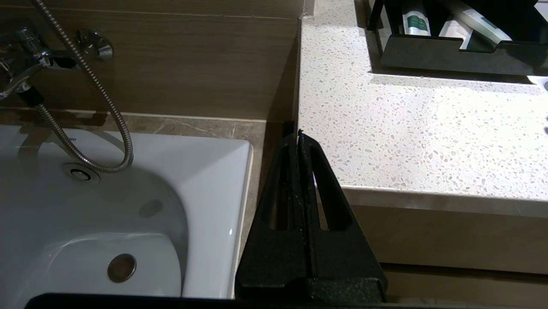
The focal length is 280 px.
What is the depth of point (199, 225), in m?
0.453
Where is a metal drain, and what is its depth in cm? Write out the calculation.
Pixel: (122, 265)
Edges: (107, 268), (135, 268)
Span in the image = 135 - 107 = 28 px
Physical span: about 5.8 cm
Distance = focal length * physical span / span in the image = 280 * 5.8 / 28 = 58.0 cm
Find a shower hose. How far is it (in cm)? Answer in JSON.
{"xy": [97, 166], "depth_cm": 48.3}
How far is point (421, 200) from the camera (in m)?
0.280
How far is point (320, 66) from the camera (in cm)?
38.1
